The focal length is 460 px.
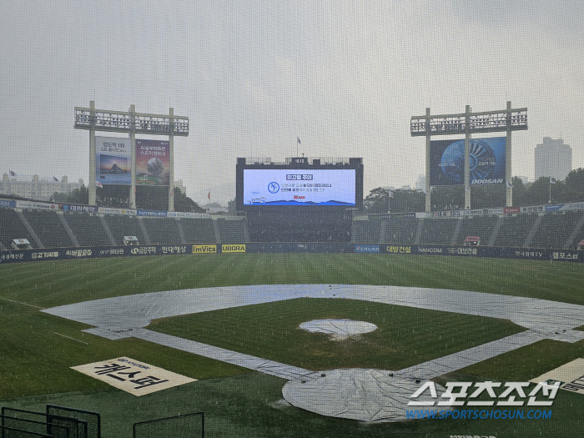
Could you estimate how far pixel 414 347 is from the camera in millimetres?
13438

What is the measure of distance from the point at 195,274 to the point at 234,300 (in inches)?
498

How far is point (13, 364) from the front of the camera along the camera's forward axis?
12094 millimetres

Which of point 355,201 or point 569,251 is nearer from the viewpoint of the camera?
point 569,251

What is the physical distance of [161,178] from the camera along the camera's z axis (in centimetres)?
6181

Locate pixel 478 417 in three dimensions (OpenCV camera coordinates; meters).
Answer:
(3.55, 3.78, 8.79)

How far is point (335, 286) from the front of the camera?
26.7m

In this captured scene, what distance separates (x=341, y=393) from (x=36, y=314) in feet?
46.2

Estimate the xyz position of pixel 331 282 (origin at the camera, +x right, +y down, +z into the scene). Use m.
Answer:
(2.47, 3.96, 28.84)

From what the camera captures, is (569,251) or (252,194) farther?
(252,194)

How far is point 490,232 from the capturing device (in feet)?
184

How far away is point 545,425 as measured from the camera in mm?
8469

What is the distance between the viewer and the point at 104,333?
15312 mm

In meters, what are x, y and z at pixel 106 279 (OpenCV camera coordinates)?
(-11.90, 3.90, 29.62)

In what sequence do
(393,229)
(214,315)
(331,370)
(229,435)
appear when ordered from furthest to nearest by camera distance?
(393,229)
(214,315)
(331,370)
(229,435)

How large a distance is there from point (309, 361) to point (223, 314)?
6934 mm

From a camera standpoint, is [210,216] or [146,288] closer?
[146,288]

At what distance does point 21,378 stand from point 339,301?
13608 mm

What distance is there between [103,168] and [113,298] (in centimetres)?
4038

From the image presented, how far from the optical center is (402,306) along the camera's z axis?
2011cm

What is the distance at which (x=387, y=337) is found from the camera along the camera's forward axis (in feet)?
48.2

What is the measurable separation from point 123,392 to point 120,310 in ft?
31.9

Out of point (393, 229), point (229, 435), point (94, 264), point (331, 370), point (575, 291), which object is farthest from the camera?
point (393, 229)
